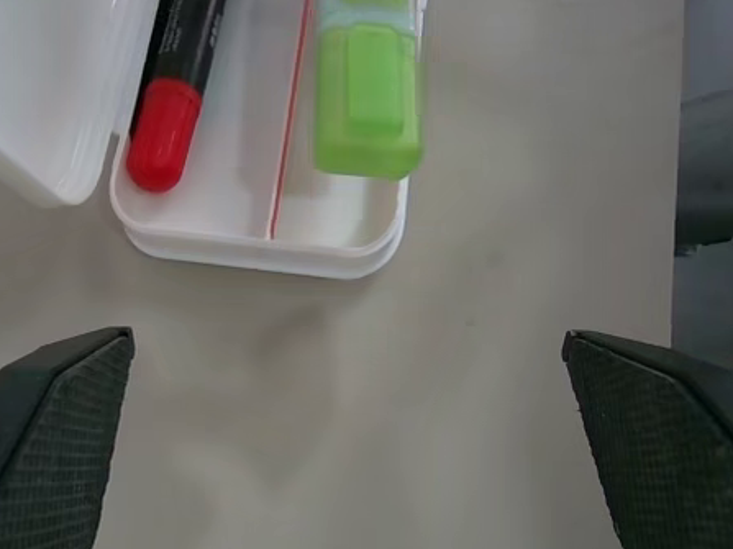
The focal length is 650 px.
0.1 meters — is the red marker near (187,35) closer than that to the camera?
no
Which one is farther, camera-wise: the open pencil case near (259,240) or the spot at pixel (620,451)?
the open pencil case near (259,240)
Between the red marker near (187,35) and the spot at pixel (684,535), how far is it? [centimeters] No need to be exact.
roughly 18 centimeters
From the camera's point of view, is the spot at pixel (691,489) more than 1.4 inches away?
yes
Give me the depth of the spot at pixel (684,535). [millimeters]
roughly 73 millimeters
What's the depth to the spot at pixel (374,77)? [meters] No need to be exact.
roughly 0.14 meters
